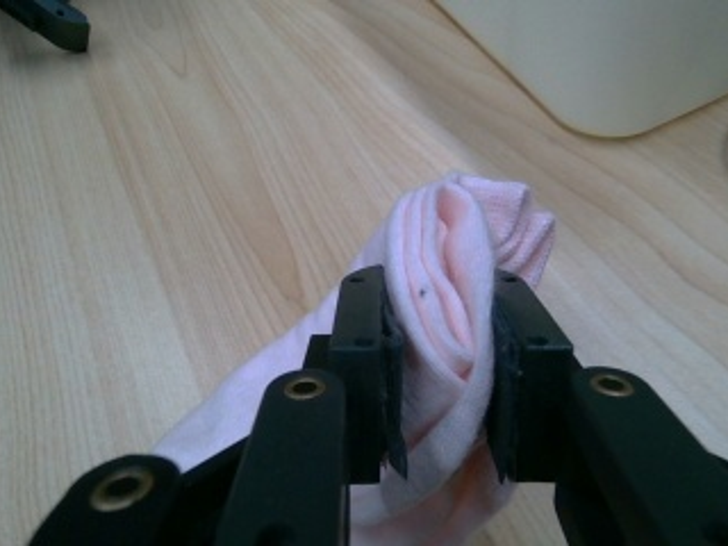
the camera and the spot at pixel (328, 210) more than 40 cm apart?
no
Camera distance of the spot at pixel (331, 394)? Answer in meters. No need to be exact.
Close to 0.07 m.
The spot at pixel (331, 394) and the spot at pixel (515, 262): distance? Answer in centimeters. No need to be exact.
5 cm or so.
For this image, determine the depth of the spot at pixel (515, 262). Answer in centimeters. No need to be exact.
Around 10 cm.
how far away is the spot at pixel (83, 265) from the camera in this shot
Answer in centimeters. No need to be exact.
I'd say 18 cm.
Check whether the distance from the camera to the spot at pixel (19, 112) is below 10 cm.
no
